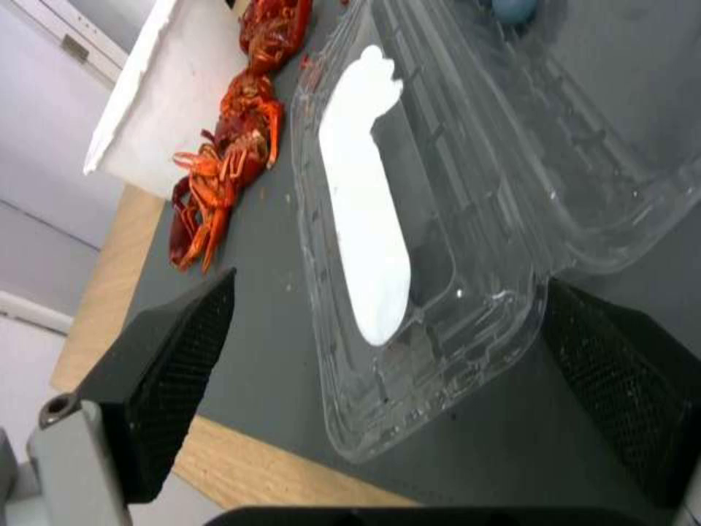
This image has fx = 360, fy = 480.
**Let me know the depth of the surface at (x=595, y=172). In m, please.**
0.119 m.

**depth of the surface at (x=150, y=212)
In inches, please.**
20.4 in.

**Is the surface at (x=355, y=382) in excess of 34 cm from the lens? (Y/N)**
N.

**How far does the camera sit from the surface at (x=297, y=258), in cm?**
22.2 cm.

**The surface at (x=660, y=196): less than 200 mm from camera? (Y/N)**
Y.

